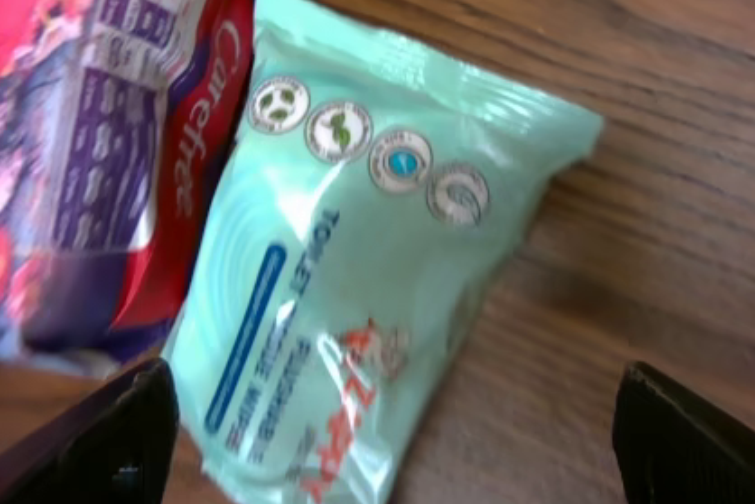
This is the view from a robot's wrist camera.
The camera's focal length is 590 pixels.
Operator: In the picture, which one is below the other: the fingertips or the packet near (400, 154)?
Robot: the fingertips
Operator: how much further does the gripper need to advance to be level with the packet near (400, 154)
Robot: 45 mm
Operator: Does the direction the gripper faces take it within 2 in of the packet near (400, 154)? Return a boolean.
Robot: true
